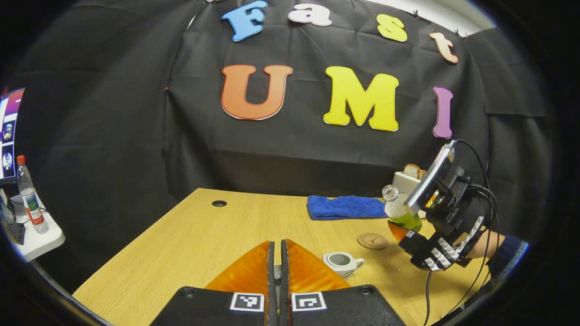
Input: i need the depth for the spot at [265, 48]
In millimeters, please. Leave out the unit.
Output: 744
Input: Range to the spot at [174, 177] in millimeters? Leave out the unit.
Output: 756
Input: Give me the depth of the spot at [201, 145]. In millimeters, please. Leave out the unit.
Output: 753
Input: I'd like the distance from the camera to the spot at [341, 98]. In millimeters, please. Leave out the unit.
Output: 741
Input: Tell me the distance from the viewpoint to the spot at [249, 77]. In millimeters, please. Leave out the unit.
Output: 748
